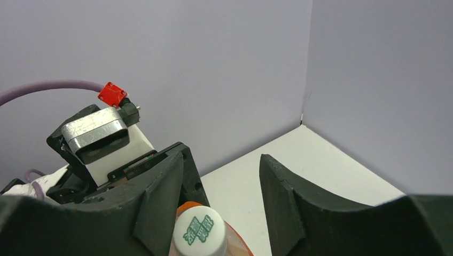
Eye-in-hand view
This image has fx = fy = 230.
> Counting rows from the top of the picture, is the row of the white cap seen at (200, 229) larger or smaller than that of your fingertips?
larger
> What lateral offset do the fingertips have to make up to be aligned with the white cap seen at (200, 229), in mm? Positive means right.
-10
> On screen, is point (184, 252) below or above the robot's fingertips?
below
